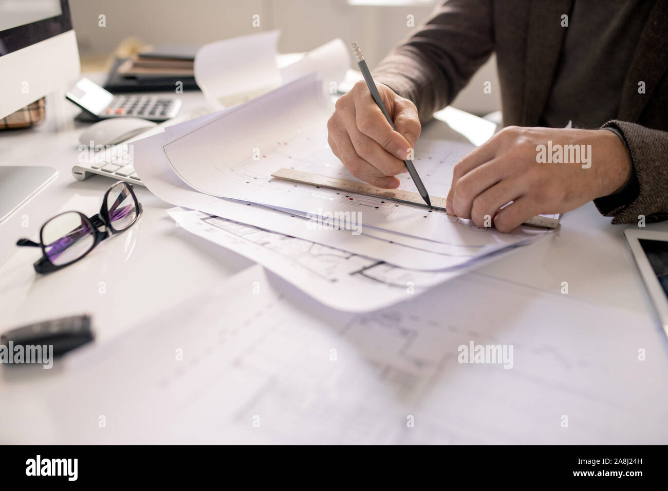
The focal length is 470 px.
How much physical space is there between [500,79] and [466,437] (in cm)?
98

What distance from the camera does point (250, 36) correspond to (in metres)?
1.09

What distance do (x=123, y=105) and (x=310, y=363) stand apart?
3.12 ft

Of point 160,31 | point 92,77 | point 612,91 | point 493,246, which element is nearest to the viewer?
point 493,246

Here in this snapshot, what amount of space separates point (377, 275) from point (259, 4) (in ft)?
6.86

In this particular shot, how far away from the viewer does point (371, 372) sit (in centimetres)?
40

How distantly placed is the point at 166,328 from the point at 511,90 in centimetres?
95

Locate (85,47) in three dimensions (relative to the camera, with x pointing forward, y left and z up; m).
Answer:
(2.21, 1.16, 0.92)

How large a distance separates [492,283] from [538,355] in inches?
4.4

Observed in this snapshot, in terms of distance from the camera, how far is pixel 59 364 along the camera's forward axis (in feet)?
1.36

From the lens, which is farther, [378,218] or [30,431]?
[378,218]

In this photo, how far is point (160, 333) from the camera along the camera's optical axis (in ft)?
1.44

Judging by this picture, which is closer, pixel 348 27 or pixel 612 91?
pixel 612 91

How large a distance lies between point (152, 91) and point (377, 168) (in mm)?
844

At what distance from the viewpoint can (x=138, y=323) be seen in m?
0.45

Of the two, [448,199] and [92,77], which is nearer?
[448,199]

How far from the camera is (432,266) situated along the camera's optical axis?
50cm

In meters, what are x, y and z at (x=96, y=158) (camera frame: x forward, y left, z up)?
(0.83, 0.42, 0.15)

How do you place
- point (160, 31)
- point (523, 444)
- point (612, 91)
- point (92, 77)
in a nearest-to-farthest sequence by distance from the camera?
point (523, 444), point (612, 91), point (92, 77), point (160, 31)

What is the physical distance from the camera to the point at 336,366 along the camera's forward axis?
1.33 ft

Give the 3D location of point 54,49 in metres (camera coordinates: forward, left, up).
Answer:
(0.92, 0.54, 0.38)

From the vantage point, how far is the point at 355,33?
2283 mm

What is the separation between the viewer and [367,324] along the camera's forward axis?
45 cm
